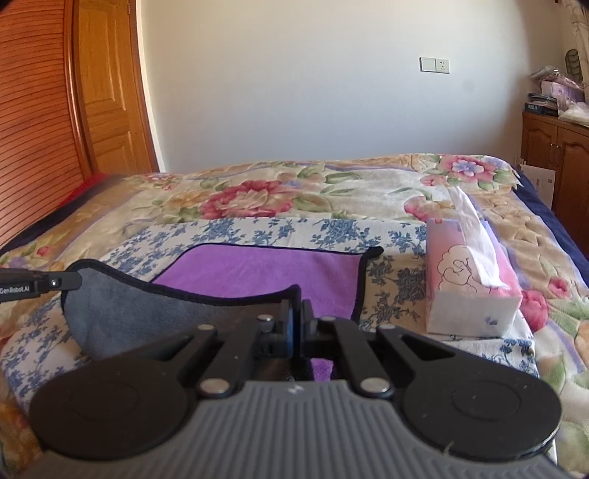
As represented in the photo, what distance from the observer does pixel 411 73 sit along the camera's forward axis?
1204 mm

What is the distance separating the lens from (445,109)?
1.247 meters

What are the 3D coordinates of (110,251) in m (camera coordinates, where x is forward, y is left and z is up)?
(0.474, 0.387, -0.021)

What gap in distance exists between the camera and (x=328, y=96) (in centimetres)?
140.3

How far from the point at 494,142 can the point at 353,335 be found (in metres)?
1.750

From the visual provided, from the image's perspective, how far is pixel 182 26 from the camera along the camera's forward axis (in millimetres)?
1308

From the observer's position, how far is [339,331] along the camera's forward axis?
86 millimetres

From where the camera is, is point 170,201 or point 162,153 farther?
point 162,153

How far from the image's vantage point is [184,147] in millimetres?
1796

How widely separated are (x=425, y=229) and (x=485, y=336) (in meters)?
0.228

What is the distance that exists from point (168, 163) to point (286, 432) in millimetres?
2202

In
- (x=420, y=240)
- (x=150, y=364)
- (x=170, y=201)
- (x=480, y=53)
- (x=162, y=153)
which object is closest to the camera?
(x=150, y=364)

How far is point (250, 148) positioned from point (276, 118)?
268mm

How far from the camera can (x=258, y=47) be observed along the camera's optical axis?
132.7cm

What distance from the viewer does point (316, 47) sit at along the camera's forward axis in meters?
1.265

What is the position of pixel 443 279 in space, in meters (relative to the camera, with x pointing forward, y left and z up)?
(0.215, -0.131, -0.034)

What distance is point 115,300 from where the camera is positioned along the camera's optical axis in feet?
0.614

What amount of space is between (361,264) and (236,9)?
1.765m

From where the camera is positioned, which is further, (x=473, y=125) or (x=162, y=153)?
(x=162, y=153)

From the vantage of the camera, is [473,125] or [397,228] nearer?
[397,228]

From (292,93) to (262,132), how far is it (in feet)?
1.037

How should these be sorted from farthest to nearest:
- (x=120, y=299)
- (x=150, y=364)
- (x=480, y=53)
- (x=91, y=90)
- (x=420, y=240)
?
(x=91, y=90) → (x=480, y=53) → (x=420, y=240) → (x=120, y=299) → (x=150, y=364)

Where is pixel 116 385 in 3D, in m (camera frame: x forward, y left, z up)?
(0.048, 0.043, -0.034)
